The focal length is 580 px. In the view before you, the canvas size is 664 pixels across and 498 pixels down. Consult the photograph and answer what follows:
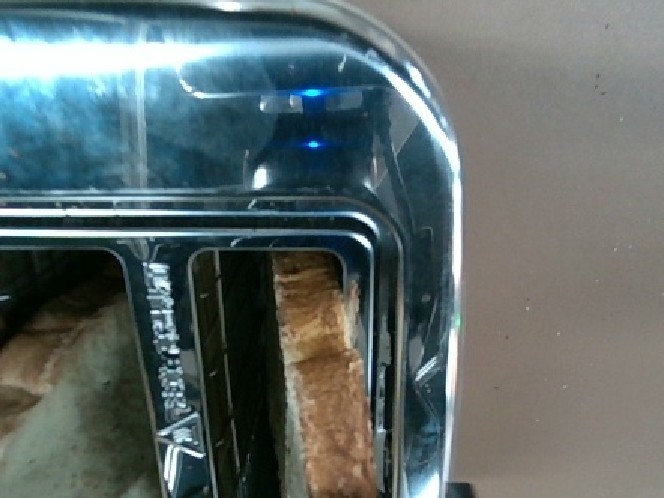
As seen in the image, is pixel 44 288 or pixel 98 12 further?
pixel 44 288

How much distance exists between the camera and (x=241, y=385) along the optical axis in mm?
180

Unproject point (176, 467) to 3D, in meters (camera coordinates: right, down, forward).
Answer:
(-0.043, 0.060, 0.160)

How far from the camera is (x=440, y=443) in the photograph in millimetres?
158

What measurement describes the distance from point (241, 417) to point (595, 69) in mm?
246

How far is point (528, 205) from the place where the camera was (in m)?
0.32

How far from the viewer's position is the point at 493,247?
32.9cm

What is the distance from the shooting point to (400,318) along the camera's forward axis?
0.14 metres

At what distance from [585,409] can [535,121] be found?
0.19 metres

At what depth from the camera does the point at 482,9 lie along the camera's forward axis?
0.29 m

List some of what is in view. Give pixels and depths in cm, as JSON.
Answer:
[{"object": "toast slice", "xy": [329, 437], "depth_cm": 11.7}]

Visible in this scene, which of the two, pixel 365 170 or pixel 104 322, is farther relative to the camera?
pixel 104 322

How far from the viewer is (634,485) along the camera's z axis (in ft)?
1.27

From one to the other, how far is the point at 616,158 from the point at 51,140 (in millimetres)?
283

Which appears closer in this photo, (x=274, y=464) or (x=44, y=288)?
(x=44, y=288)

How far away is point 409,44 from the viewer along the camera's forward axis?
293mm

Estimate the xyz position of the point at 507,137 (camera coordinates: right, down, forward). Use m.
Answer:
(0.093, -0.059, 0.308)

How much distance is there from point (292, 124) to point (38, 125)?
5.3cm
